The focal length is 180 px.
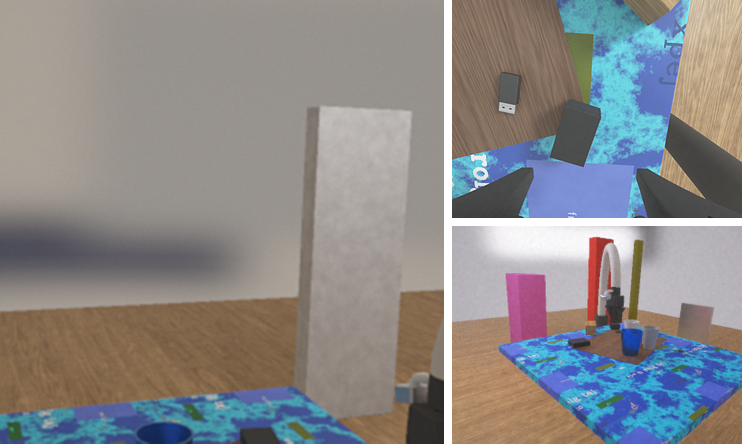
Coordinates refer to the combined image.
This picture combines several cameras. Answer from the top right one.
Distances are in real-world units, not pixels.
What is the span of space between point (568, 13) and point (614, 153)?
0.14m

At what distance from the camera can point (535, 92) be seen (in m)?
0.16

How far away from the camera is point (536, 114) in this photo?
16.8 cm

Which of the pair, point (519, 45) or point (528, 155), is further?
point (528, 155)

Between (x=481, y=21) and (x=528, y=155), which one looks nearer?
(x=481, y=21)

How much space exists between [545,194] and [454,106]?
12.6 centimetres

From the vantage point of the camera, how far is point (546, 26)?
5.85 inches

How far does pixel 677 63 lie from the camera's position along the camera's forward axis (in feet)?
0.52

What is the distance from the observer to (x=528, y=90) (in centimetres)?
16.2

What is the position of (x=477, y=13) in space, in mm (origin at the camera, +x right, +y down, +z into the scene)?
(-98, -78, 146)

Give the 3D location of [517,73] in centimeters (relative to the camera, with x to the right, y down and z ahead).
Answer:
(-7.1, -3.1, 15.9)

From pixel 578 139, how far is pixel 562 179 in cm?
7.2

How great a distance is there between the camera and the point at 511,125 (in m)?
0.17

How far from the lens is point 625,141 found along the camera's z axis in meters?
0.18

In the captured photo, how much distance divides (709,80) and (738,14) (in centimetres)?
33.8

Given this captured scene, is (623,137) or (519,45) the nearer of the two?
(519,45)

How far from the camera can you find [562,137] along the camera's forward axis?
0.14 meters
